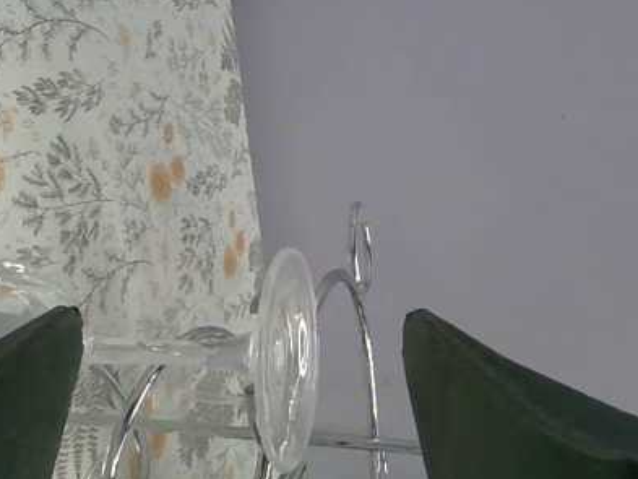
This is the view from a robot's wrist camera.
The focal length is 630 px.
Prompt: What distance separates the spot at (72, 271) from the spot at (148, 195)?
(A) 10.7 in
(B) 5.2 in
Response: (B)

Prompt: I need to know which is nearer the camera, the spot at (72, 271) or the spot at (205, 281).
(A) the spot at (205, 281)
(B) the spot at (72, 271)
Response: (B)

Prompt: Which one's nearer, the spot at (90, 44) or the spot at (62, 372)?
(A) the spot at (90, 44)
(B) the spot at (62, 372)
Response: (B)

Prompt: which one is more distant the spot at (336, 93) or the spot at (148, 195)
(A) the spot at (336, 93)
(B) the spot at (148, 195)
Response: (A)

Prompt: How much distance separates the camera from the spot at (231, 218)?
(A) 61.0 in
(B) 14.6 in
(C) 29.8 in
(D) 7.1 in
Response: (C)

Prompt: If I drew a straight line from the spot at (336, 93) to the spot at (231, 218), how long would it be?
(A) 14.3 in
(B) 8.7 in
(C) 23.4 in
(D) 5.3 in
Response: (B)

